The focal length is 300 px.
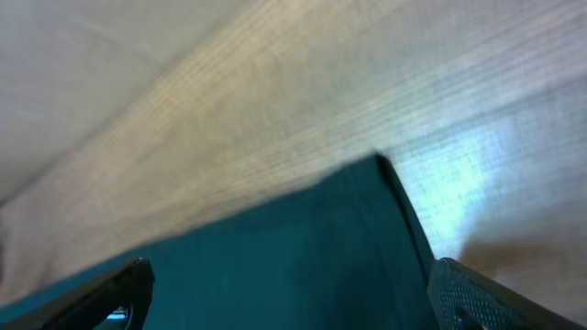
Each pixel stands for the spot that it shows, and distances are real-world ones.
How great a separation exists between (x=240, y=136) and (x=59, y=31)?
6.46 inches

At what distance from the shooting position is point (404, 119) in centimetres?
16.1

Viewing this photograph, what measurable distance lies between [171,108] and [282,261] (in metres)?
0.184

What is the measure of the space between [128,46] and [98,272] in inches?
8.82

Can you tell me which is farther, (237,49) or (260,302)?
(237,49)

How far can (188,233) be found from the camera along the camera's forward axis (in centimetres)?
23.6

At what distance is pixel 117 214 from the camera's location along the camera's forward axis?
0.302 meters

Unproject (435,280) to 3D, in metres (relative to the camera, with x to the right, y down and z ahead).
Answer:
(0.045, 0.036, 0.093)

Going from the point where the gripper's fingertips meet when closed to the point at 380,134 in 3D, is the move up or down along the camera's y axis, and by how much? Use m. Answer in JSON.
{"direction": "up", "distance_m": 0.051}

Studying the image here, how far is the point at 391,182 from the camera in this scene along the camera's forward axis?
0.523 feet

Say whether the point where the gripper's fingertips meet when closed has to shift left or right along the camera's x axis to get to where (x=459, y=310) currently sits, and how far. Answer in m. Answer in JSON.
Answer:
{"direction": "right", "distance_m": 0.046}

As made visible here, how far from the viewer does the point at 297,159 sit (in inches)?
7.67

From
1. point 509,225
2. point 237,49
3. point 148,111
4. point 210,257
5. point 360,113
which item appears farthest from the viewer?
point 148,111

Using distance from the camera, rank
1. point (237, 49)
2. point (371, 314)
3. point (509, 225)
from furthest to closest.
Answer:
point (237, 49) → point (371, 314) → point (509, 225)

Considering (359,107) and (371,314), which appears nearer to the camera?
(371,314)

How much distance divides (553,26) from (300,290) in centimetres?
18.2

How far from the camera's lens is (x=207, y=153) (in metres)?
0.243

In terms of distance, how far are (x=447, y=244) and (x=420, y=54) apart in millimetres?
101

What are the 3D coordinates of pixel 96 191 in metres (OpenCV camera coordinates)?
(-0.219, 0.031, 0.334)

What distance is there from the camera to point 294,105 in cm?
20.3

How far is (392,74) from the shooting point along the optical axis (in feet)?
0.556

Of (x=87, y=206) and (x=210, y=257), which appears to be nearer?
(x=210, y=257)

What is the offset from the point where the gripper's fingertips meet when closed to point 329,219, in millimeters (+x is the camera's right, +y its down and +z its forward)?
(23, -2, 78)

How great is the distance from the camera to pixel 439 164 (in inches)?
5.84

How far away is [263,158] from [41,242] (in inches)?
14.94

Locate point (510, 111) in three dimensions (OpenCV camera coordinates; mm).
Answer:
(101, -24, 136)

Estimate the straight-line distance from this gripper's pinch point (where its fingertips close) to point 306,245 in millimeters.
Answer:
84
